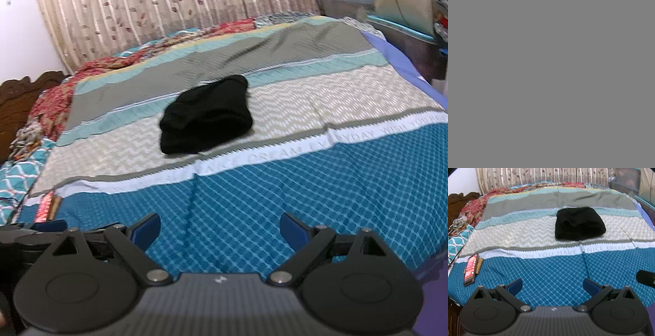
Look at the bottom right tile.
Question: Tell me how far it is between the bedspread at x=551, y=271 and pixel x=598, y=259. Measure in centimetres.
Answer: Pixel x=598, y=259 lies at a distance from the bedspread at x=551, y=271 of about 14.4 centimetres.

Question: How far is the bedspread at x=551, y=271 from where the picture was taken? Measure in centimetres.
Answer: The bedspread at x=551, y=271 lies at roughly 26.3 centimetres from the camera.

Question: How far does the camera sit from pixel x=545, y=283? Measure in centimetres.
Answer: From the viewpoint of this photo, pixel x=545, y=283 is 23.9 centimetres away.

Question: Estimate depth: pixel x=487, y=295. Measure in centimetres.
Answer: From the lens, pixel x=487, y=295 is about 6.6 centimetres away.

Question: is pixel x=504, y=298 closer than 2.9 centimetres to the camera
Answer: No.

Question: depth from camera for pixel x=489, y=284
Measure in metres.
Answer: The range from the camera to pixel x=489, y=284 is 0.237 metres.

